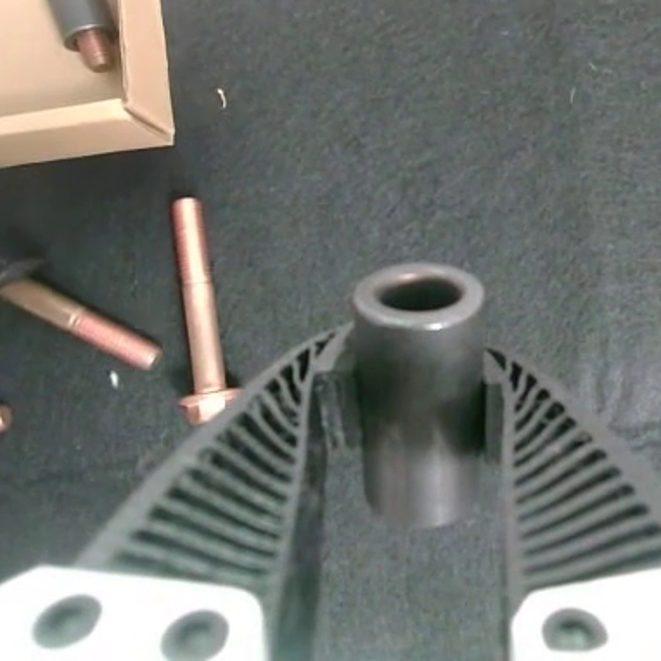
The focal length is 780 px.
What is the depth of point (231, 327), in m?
0.261
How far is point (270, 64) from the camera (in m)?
0.265
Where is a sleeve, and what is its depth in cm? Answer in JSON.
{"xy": [421, 410], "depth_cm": 11.7}
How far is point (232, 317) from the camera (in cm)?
26.1
